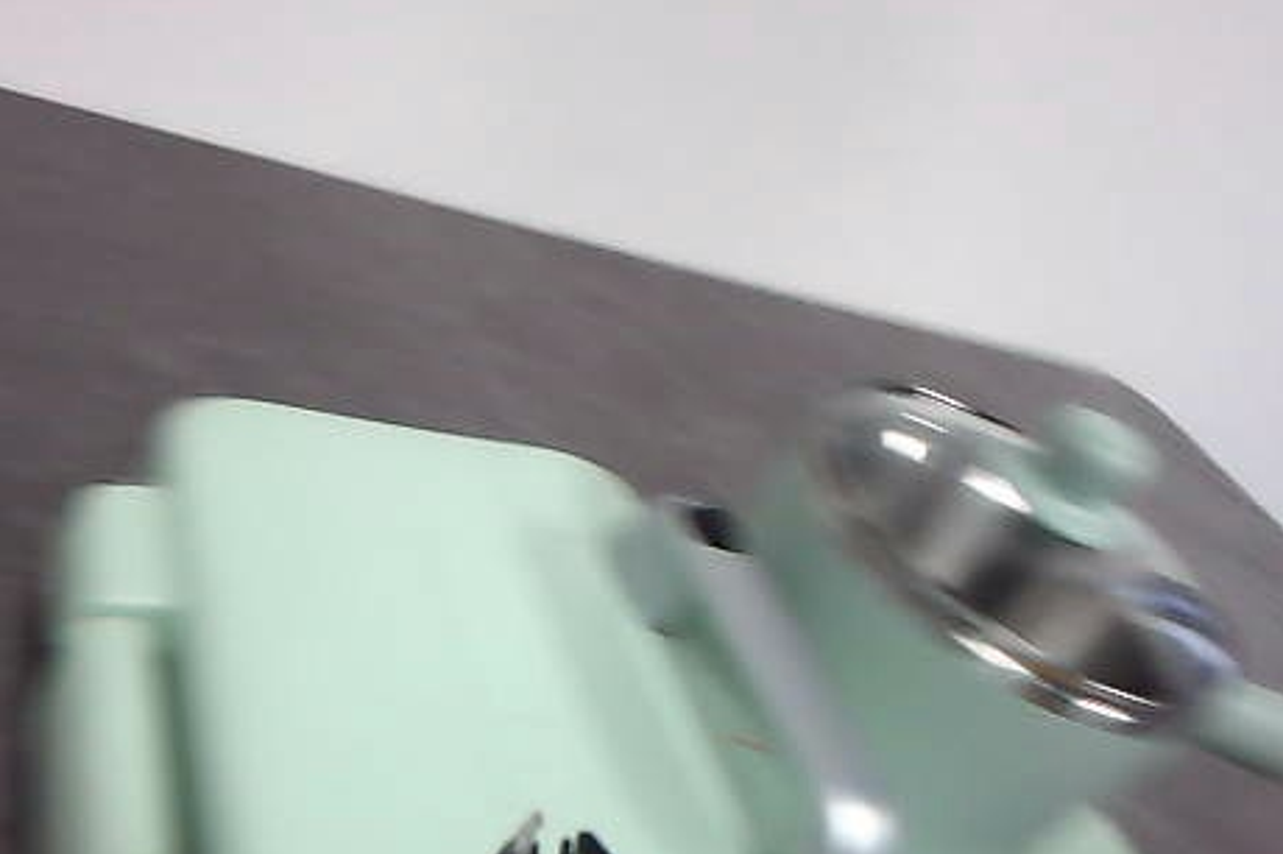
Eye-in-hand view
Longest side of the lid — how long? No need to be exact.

Approximately 145 mm.

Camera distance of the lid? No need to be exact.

Approximately 388 mm.

